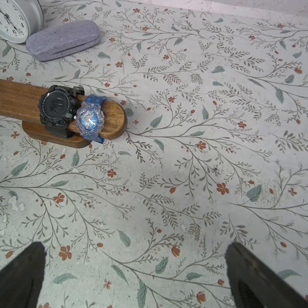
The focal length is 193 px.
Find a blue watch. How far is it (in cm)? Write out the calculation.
Pixel: (90, 118)
Endpoints: (74, 118), (104, 119)
Apparent size = √((104 - 74)² + (119 - 118)²) = 30 px
True size ≈ 3.8 cm
Distance from the camera = focal length · true size / apparent size = 193 · 3.8 / 30 = 24.4 cm
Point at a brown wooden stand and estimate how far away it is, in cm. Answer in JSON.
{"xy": [3, 95], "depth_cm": 28.8}
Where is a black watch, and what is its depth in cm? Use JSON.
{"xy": [57, 107], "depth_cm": 26.4}
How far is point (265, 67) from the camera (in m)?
0.426
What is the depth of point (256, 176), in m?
0.318
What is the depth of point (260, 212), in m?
0.294
